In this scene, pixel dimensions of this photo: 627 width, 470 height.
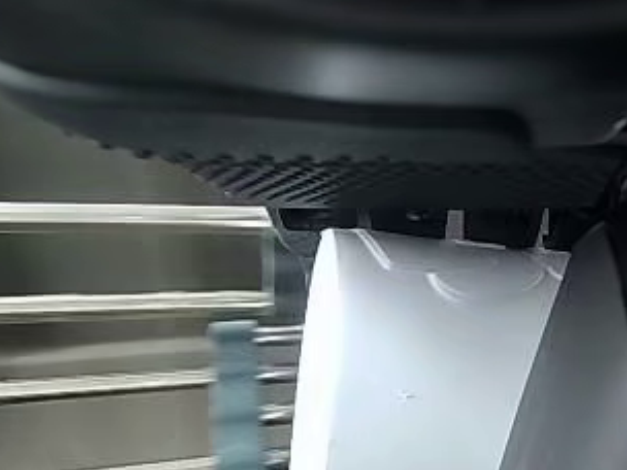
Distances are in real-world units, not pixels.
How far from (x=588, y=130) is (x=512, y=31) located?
1.5 cm

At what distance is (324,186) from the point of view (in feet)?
0.303

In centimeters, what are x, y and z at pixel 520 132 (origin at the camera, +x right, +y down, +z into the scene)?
(2.1, -1.0, 6.1)

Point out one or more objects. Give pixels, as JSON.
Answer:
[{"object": "cup", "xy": [401, 421]}]

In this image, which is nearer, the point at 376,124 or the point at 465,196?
the point at 376,124

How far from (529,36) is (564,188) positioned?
34 millimetres

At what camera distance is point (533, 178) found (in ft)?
0.261

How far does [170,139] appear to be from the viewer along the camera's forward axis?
0.235 feet

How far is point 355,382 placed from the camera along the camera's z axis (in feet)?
0.307

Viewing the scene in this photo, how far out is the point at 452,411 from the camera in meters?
0.089

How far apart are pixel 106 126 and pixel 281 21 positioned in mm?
25

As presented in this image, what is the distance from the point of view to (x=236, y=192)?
3.86 inches

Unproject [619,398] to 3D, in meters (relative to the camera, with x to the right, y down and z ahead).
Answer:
(0.033, 0.018, 0.062)

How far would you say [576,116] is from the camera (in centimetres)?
5.8

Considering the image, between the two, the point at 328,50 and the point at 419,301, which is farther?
the point at 419,301

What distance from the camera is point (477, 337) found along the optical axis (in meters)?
0.090

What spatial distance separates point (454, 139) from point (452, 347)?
38mm

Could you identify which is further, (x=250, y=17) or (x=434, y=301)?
(x=434, y=301)
